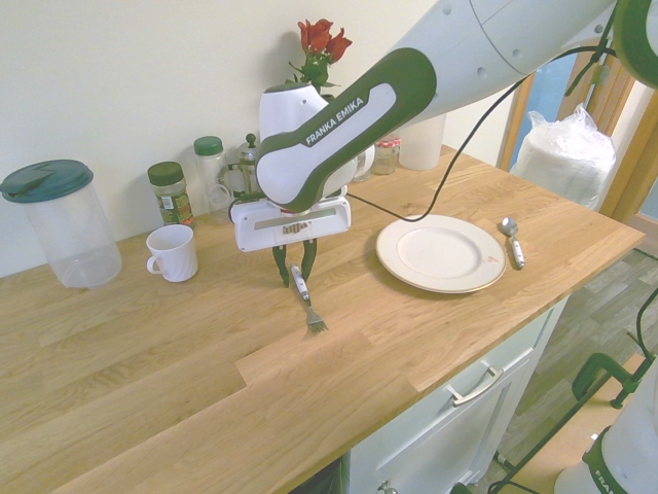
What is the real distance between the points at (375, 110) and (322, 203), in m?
0.279
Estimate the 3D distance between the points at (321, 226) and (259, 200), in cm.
11.8
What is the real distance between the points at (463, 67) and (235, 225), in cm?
41.7
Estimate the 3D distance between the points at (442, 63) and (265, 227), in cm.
38.3
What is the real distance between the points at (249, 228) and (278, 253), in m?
0.078
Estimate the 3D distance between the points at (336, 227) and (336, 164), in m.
0.273
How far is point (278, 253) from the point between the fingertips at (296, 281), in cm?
8.5
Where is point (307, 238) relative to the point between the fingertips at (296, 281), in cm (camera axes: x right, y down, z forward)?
2.5, -8.0, -6.3
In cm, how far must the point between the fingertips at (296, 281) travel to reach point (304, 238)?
10.5
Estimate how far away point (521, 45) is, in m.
0.337
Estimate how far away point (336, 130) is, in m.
0.420
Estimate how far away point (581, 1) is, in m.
0.305
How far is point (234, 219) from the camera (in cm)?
64.6
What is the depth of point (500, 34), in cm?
33.5
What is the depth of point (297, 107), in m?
0.549
